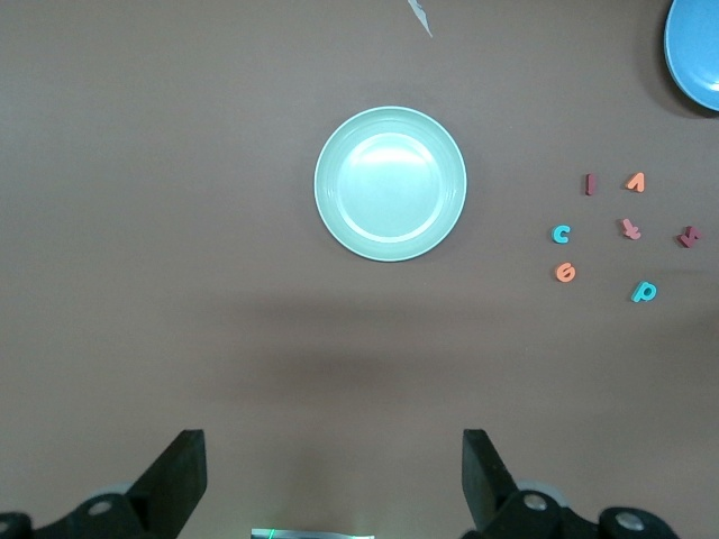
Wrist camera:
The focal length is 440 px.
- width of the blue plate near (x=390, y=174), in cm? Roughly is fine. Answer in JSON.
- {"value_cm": 19}
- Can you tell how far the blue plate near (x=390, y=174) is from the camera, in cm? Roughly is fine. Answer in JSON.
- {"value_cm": 58}
